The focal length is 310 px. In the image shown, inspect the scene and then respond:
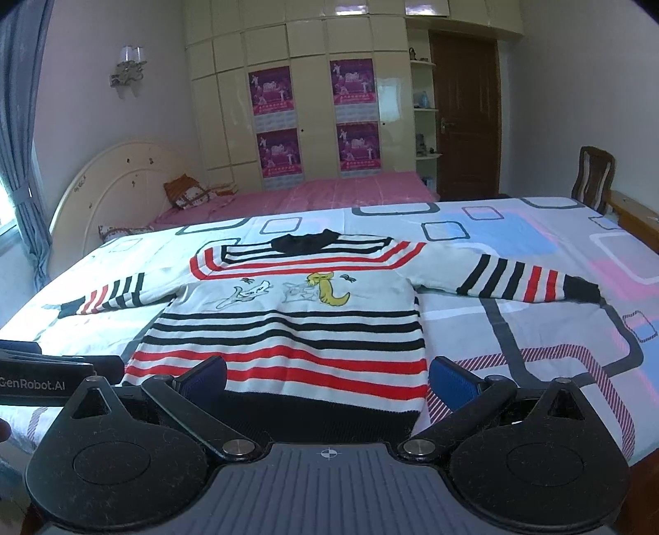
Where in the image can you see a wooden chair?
(593, 173)

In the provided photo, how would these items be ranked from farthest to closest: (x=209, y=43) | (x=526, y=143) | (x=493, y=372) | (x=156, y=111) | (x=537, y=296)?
(x=526, y=143) > (x=209, y=43) > (x=156, y=111) > (x=537, y=296) > (x=493, y=372)

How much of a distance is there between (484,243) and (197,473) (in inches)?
27.38

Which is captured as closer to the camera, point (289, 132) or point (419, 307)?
point (419, 307)

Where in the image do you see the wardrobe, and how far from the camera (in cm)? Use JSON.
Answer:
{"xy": [313, 103], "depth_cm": 245.6}

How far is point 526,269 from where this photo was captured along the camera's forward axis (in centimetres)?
50.2

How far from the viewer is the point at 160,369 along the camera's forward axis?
373 millimetres

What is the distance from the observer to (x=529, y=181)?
105.18 inches

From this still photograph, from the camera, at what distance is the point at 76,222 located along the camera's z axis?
1.146 m

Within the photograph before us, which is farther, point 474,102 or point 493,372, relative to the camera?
point 474,102

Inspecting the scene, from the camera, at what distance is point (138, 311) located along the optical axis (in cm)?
51.9

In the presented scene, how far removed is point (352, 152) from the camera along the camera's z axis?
8.880 ft

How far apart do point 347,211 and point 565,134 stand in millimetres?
2501

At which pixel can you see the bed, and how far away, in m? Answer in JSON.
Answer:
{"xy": [536, 329], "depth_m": 0.371}

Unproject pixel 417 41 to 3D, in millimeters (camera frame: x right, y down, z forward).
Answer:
(905, -2527, 2356)

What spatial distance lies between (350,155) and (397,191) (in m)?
1.108

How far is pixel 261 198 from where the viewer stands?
222.9 cm

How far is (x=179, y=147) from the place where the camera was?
88.44 inches

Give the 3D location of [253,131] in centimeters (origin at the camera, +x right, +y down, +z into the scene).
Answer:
(-72.8, -145.3, 259.0)

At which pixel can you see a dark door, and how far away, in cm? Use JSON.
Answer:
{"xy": [466, 119], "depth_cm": 286.4}

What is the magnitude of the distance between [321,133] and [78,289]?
251.7cm
